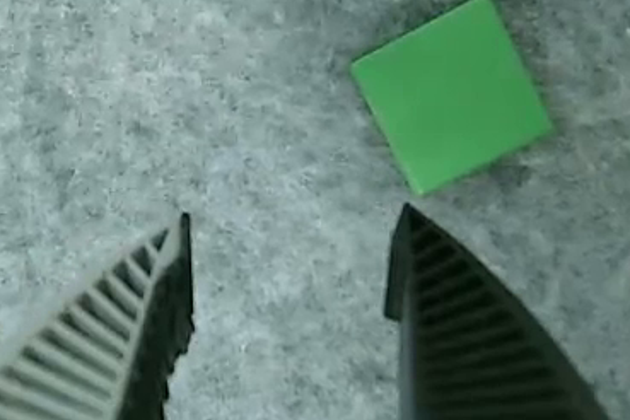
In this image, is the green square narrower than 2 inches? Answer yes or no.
Yes
